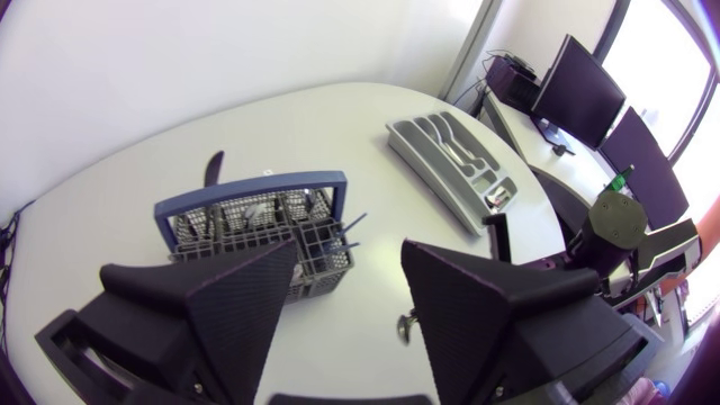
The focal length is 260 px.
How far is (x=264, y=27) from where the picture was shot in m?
0.533

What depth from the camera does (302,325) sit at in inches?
13.53

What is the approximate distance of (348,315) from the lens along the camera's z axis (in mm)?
370

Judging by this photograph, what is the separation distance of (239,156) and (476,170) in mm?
583

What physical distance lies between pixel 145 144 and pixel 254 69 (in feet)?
1.161

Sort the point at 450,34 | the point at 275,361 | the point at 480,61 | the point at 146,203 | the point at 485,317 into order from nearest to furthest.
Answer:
the point at 485,317, the point at 275,361, the point at 146,203, the point at 450,34, the point at 480,61

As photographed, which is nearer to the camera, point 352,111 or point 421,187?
point 421,187

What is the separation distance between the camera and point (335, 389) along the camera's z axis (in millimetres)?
286

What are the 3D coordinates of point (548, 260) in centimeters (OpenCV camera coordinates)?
(19.1, 7.3, 18.2)

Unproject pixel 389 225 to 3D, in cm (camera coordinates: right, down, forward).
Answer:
(8.1, 8.3, 50.0)

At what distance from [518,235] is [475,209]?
0.523 feet

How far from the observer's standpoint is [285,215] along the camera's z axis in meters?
0.323

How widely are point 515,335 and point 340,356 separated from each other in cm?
37.4

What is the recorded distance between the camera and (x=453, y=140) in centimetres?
71.4

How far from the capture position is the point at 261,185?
233 millimetres

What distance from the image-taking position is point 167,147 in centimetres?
49.2

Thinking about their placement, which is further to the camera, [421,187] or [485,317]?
[421,187]

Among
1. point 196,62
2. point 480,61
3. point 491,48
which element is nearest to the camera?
point 196,62

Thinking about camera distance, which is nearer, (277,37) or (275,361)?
(275,361)

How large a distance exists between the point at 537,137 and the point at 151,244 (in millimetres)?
1498

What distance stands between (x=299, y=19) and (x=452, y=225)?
0.649 m

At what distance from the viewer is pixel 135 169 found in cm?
43.3

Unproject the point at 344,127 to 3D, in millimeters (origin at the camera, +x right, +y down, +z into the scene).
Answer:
(-12, -150, 669)
